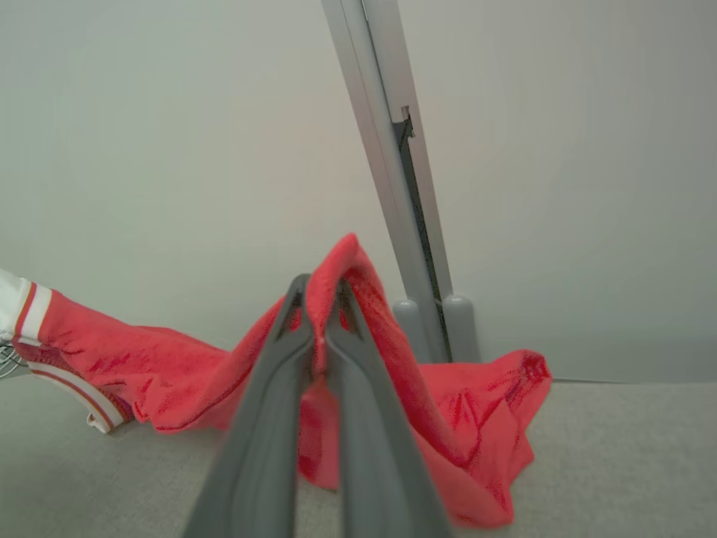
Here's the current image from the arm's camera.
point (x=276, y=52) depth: 39.9 cm
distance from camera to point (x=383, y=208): 48.0 cm
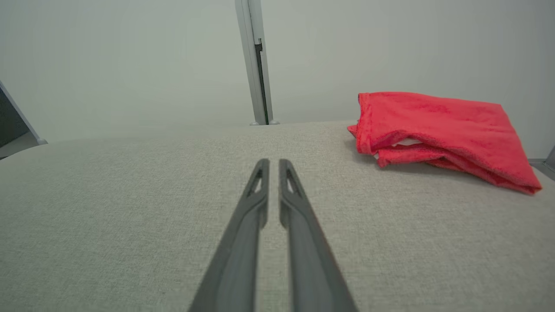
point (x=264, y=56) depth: 64.3 cm
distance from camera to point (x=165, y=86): 71.8 cm
